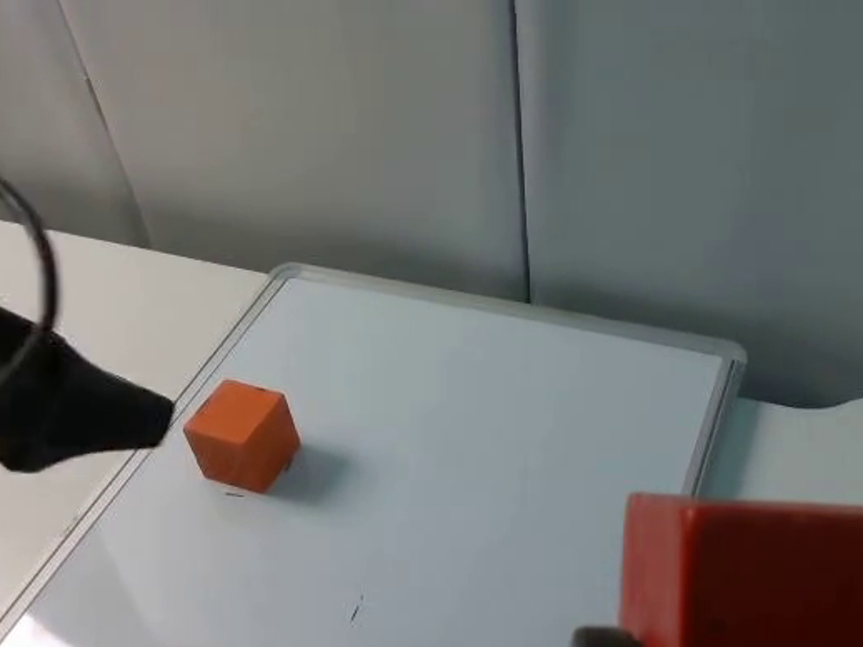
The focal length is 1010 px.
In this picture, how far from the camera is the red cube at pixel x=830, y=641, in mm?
Depth: 97 mm.
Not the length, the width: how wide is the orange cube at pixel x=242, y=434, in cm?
It's about 7.0 cm across.
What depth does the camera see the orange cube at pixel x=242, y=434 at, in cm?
About 66.0 cm.
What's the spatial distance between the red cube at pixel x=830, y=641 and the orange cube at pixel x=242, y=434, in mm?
About 591 mm.
